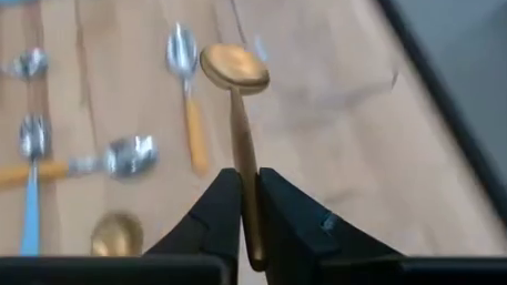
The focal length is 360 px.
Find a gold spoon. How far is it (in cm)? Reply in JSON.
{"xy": [115, 238], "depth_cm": 36.0}
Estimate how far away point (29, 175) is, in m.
0.362
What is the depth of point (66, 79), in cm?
42.7
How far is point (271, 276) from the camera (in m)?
0.083
